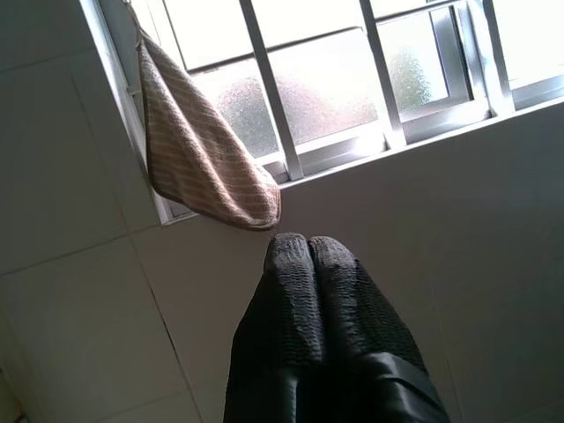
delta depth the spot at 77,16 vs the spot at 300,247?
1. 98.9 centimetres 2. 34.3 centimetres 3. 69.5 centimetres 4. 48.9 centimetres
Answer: 2.
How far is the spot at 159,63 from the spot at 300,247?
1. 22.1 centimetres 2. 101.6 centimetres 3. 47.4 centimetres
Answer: 3.
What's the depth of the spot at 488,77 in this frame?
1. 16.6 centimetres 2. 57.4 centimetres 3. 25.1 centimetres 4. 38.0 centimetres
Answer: 2.
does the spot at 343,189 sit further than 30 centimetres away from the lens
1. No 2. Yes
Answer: 2.
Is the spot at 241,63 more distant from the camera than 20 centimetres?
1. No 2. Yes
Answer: 2.
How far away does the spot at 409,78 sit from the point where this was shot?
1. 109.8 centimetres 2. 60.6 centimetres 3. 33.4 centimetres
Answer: 2.
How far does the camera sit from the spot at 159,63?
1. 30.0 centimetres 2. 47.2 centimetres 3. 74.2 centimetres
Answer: 2.
